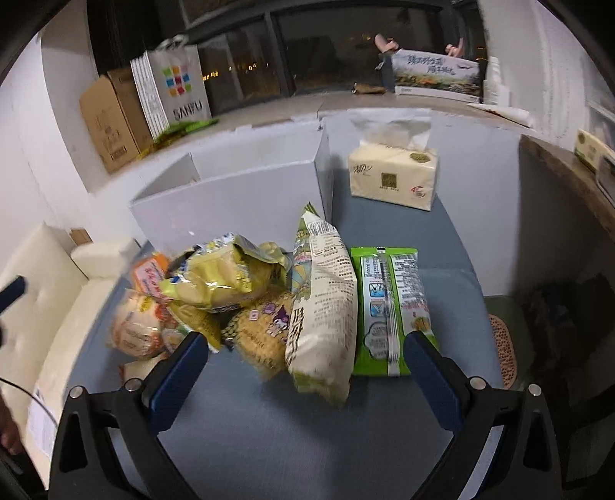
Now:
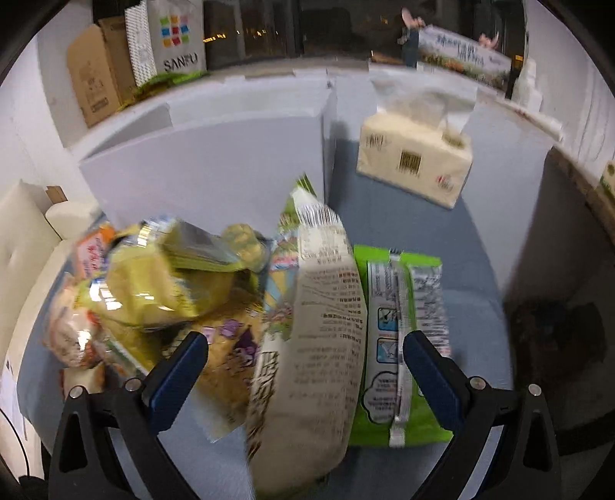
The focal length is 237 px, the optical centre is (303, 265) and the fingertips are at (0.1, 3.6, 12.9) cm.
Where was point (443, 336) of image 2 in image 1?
[419, 296]
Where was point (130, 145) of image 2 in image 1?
[177, 190]
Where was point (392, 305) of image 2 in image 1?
[379, 281]
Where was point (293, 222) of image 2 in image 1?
[305, 235]
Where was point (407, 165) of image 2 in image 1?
[387, 183]
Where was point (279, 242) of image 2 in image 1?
[297, 248]
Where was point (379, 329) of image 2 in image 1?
[371, 296]
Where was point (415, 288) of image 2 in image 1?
[395, 268]
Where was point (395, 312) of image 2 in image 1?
[382, 285]
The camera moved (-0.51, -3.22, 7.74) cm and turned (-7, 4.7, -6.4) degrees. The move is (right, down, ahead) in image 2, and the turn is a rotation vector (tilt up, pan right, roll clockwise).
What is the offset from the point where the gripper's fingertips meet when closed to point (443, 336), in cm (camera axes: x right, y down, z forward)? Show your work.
Same point in image 1: (419, 296)
Lens distortion: too large to triangulate
Estimated depth ~ 13.5 cm
Right of the camera ~ 9.6 cm
Down from the camera ~ 4.8 cm
From the fingertips = (right, down, depth) - fingertips = (9.6, 4.8, 13.5) - (0.1, 3.6, 12.9) = (9.5, 1.2, 0.6) cm
Is that point where the fingertips would close? no
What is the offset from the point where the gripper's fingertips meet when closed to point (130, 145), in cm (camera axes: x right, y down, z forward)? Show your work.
Same point in image 1: (177, 190)
Lens distortion: too large to triangulate
Estimated depth ~ 14.0 cm
Right of the camera ~ -14.6 cm
Down from the camera ~ -10.2 cm
From the fingertips = (right, down, depth) - fingertips = (-14.6, -10.2, 14.0) - (0.1, 3.6, 12.9) = (-14.7, -13.8, 1.1) cm
Is that point where the fingertips would close? no
